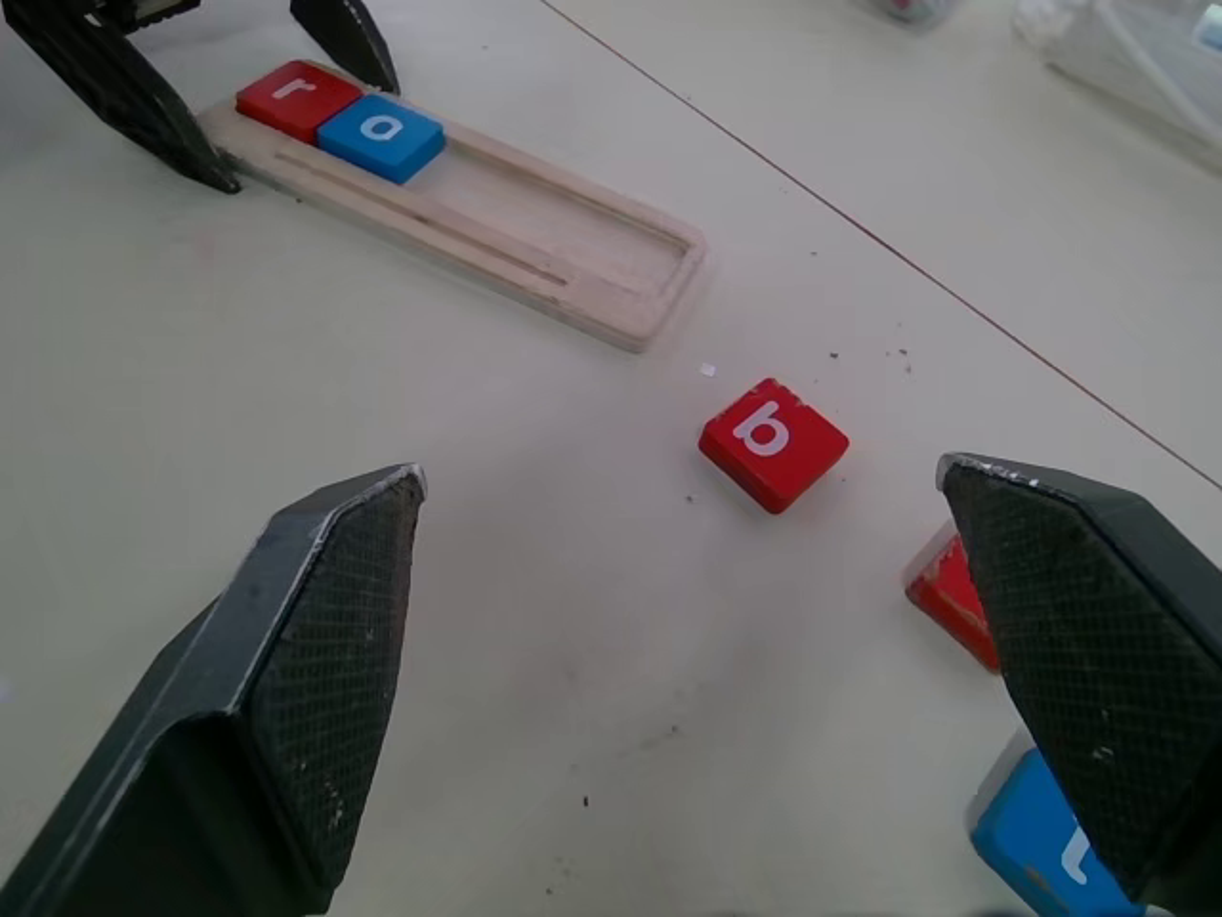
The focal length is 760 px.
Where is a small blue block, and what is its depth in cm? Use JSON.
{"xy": [379, 134], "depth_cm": 24.8}
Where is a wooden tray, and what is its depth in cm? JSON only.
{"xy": [575, 249], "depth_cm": 24.4}
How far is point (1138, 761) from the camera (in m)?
0.07
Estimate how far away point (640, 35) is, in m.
0.33
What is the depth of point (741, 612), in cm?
18.4
